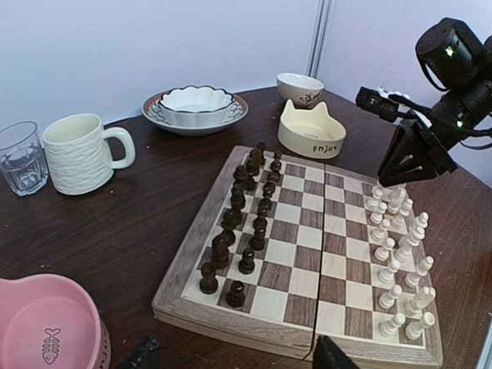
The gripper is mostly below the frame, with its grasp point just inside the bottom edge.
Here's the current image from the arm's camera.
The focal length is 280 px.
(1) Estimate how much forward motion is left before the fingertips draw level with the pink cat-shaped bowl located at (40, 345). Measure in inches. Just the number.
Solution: 2.3
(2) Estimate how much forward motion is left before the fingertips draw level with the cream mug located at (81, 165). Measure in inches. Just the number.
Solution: 10.1
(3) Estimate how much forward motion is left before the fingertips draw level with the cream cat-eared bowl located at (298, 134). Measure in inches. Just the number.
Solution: 15.8
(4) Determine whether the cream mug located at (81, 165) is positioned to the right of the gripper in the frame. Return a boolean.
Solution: false
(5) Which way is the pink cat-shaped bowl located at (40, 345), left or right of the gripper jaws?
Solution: left
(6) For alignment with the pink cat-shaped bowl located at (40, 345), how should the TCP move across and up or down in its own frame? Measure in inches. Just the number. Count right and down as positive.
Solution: [-7.1, 4.3]
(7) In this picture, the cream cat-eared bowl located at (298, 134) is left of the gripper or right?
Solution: right
